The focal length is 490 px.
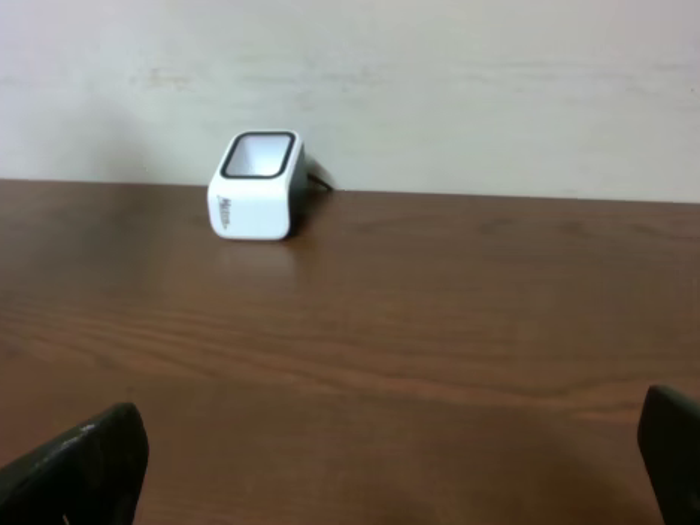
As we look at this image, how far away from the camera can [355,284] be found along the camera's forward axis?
1.445 feet

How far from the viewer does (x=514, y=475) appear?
263 mm

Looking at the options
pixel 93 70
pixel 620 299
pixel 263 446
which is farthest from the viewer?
pixel 93 70

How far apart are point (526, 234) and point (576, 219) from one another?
70 millimetres

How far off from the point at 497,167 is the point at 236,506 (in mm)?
449

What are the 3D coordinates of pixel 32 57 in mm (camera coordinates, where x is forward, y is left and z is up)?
(640, 404, 262)

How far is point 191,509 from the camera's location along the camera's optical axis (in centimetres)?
26.6

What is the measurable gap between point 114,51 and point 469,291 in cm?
52.0

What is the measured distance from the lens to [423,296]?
0.415 m

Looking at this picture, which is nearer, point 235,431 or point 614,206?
point 235,431

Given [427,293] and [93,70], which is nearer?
[427,293]

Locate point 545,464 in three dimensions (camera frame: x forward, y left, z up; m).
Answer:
(0.266, -0.111, -0.115)

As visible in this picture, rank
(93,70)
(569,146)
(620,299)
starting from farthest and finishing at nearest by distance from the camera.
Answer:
(93,70), (569,146), (620,299)

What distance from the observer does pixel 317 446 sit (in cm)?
29.2

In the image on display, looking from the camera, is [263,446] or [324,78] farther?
[324,78]

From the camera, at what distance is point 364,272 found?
0.457 m

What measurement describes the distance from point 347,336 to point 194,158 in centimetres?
39.4

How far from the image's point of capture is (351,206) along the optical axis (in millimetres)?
581

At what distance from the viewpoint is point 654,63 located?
0.467 meters

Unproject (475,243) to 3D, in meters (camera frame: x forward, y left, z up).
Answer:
(0.484, -0.128, 0.019)

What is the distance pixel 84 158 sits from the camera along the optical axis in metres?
0.702

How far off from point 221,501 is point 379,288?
21.7cm

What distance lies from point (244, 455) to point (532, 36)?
46.9cm
